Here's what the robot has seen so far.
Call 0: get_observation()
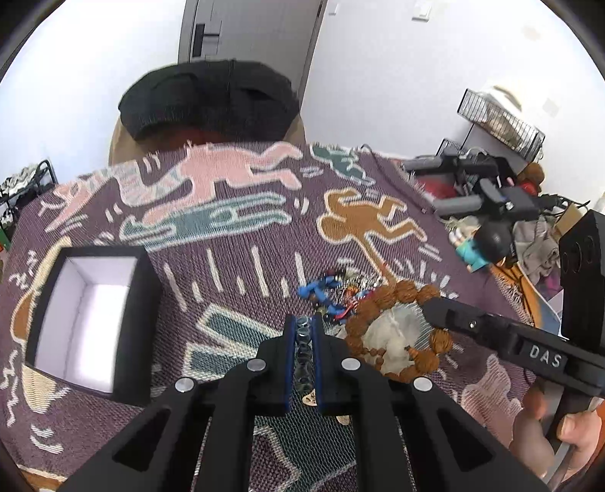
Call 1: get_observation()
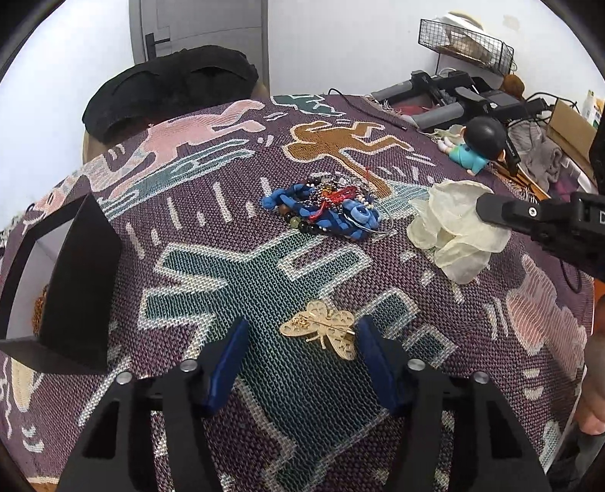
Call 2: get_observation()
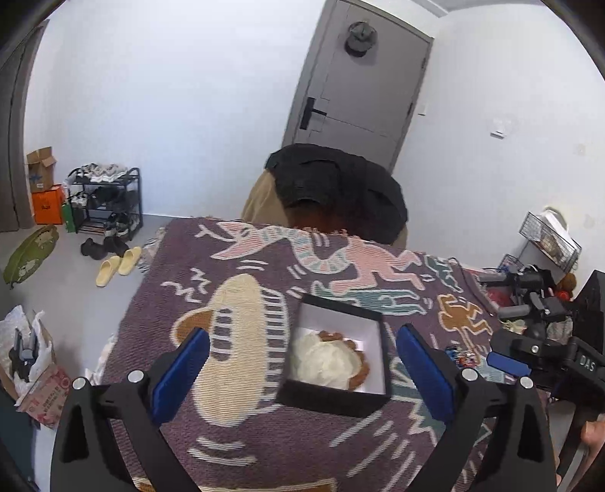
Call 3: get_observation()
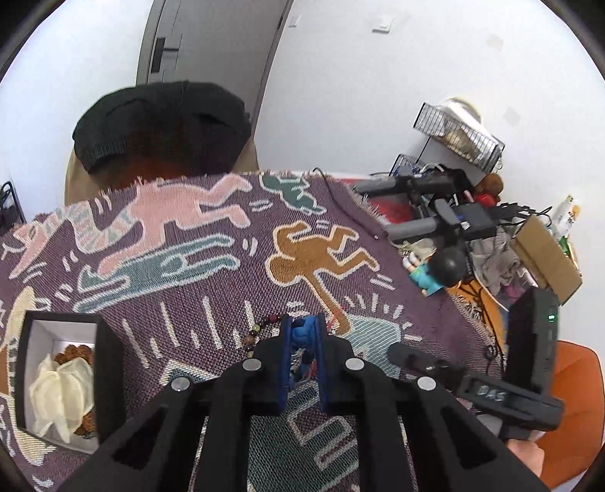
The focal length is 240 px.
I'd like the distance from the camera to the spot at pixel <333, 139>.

around 41.5 in

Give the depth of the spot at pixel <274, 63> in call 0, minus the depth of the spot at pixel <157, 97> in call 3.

32.2 in

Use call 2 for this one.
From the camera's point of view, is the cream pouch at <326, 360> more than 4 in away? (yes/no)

yes

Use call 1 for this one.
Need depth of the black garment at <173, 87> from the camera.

around 16.3 in

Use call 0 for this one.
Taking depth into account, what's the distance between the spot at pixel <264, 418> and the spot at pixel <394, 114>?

around 44.5 in

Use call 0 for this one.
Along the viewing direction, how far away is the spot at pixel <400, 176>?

around 18.2 in

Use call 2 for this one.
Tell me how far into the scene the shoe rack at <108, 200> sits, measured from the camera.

around 49.0 in

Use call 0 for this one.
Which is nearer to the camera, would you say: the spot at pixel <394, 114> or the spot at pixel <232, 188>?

the spot at pixel <232, 188>

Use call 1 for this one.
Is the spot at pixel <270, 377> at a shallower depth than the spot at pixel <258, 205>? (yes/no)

yes

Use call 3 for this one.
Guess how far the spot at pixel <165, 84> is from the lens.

around 16.9 in

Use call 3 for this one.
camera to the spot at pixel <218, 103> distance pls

around 19.3 in

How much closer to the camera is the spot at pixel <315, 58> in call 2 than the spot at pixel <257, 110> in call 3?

12.3 in

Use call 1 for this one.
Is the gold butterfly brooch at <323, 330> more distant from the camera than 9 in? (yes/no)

no

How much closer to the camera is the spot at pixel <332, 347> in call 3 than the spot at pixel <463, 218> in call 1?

1.4 in

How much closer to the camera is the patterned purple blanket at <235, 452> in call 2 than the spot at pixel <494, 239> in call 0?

4.5 in

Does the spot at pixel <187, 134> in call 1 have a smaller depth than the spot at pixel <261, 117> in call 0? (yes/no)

yes

